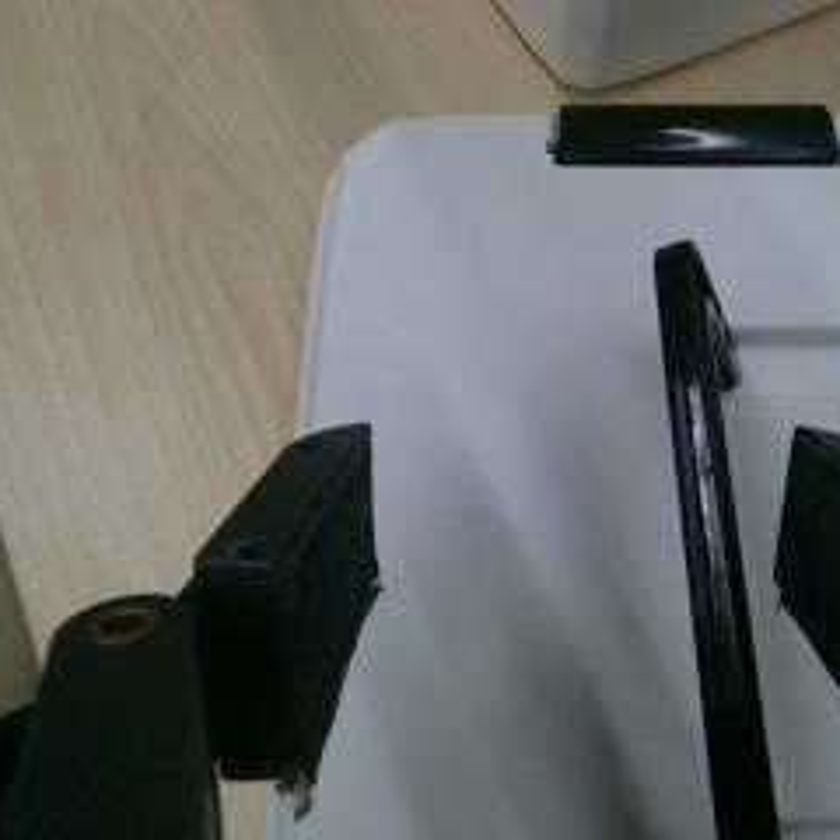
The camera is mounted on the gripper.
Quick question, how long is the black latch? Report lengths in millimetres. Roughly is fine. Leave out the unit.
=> 69
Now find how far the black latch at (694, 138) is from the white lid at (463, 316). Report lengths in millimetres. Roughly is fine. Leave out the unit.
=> 73
